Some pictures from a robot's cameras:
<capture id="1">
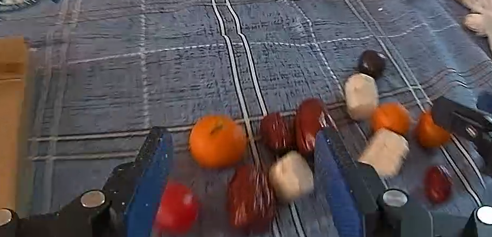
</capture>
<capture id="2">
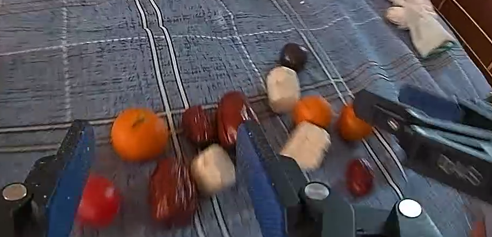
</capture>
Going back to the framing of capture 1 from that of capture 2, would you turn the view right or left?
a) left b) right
a)
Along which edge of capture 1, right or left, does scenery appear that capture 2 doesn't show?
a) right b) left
b)
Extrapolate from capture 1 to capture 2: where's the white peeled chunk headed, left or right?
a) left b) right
a)
